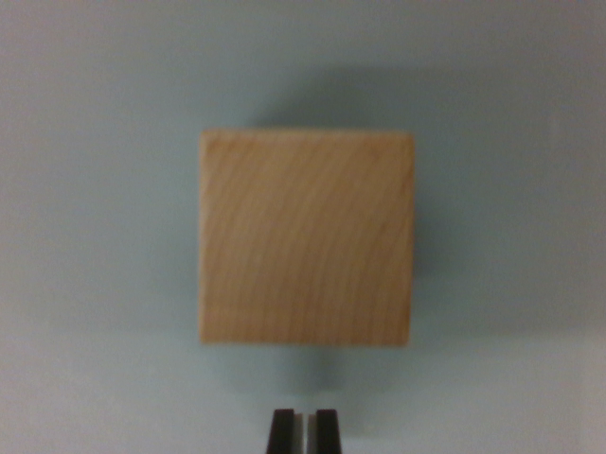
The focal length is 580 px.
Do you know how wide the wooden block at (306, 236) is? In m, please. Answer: approx. 0.043 metres
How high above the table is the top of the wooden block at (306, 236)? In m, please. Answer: approx. 0.044 metres
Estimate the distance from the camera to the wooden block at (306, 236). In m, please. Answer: approx. 0.117 metres
